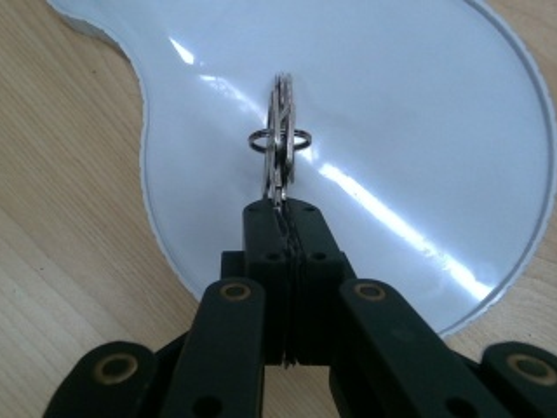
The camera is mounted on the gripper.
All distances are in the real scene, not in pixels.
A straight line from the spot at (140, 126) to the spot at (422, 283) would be six inches long.
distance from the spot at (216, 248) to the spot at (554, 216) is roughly six inches
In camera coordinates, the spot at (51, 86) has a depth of seven inches.
